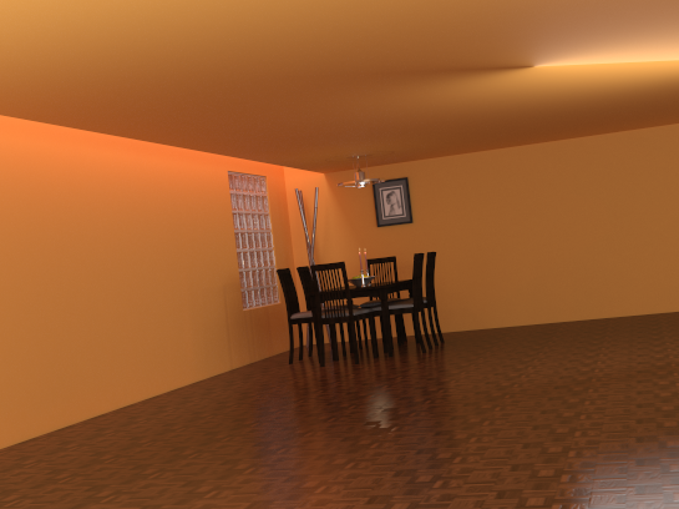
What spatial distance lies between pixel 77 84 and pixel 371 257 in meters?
6.48

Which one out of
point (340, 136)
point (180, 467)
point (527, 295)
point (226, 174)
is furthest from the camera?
point (527, 295)

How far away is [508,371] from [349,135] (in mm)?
2198

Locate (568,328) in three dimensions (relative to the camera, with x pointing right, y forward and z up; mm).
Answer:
(1992, 9802, -647)

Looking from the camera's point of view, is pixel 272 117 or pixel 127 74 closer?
pixel 127 74

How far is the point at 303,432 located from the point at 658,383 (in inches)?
72.6

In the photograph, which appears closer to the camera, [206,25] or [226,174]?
[206,25]

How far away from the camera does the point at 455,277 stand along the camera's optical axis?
10924mm

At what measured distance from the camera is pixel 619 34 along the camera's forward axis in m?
5.33

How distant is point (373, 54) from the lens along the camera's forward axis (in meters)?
5.05

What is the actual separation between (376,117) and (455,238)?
12.4 feet

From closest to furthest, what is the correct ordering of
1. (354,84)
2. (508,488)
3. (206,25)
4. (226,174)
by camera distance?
(508,488) → (206,25) → (354,84) → (226,174)

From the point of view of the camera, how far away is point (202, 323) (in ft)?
28.8

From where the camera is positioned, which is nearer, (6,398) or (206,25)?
(206,25)

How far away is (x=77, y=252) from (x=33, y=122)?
0.88 m

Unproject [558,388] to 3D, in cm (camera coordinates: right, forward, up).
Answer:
(115, 594, -71)

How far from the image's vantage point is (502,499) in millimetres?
3476

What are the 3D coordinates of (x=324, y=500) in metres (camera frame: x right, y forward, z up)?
(-0.05, 3.72, -0.83)

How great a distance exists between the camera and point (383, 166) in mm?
11082

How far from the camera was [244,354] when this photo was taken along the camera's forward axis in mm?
9628

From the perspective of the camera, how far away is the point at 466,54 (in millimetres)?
5358

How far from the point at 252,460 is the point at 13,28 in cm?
203

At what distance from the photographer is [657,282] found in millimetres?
10447
